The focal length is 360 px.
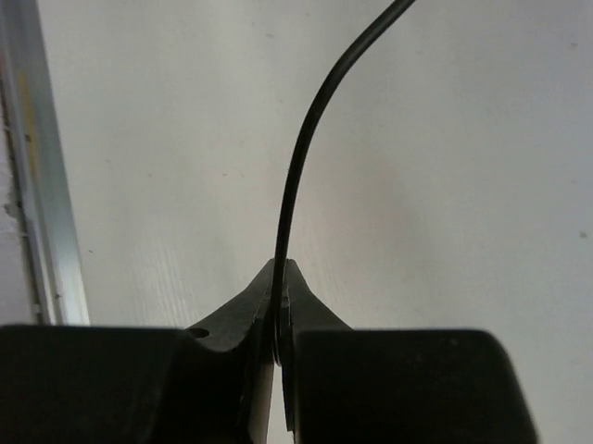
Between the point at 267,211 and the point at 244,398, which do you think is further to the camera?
the point at 267,211

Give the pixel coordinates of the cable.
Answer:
(296,175)

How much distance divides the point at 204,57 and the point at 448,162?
0.261 m

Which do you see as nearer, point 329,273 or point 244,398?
point 244,398

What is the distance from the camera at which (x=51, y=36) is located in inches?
12.66

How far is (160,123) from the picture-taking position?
0.328 metres

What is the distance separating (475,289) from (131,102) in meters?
0.373

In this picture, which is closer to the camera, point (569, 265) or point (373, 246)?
point (373, 246)

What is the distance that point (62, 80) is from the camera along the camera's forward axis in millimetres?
319

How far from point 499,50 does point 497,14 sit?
42 mm

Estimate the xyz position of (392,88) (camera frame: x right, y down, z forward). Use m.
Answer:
(0.097, -0.141, 0.365)

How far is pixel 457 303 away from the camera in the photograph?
0.353 metres

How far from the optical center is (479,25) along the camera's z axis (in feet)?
1.270

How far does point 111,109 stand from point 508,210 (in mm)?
397

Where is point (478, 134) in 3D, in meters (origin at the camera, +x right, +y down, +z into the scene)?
(0.189, -0.097, 0.374)

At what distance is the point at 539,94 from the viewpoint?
390 mm

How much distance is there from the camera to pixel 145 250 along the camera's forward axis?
0.316m

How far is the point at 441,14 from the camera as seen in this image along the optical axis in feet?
1.252
